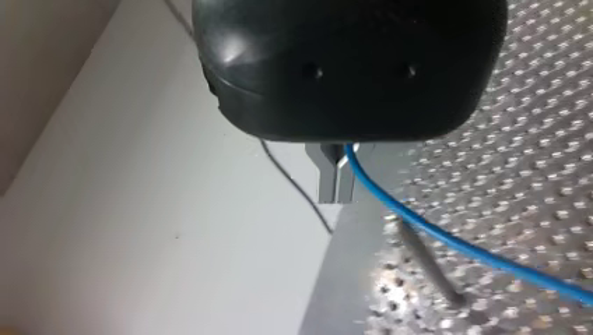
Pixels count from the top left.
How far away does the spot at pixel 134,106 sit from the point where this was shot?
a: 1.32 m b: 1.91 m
b
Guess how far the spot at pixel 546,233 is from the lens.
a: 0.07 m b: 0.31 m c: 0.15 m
b
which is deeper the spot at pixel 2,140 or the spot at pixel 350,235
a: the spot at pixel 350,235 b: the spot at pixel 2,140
b
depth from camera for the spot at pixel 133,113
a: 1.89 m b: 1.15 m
a
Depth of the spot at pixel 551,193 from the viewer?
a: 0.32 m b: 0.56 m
a
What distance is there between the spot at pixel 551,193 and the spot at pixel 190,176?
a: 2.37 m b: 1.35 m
b
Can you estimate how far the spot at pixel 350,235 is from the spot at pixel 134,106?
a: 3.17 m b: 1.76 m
b
